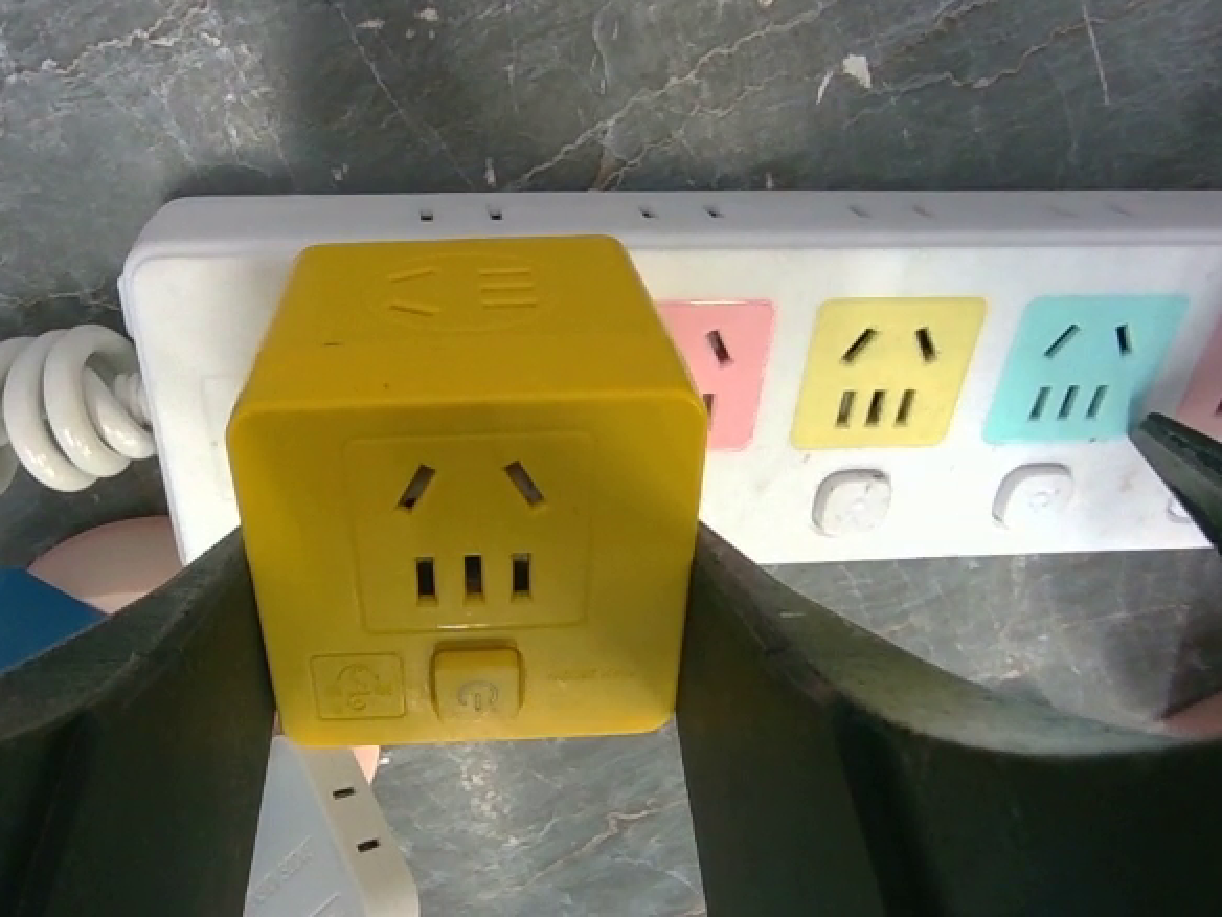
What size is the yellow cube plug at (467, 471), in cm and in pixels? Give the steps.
True size ≈ 7.3 cm
Opposite edges: (460, 242), (476, 738)
Apparent size = √((476 - 460)² + (738 - 242)²) = 496 px
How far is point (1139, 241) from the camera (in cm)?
16.8
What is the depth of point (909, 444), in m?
0.188
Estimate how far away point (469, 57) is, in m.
0.172
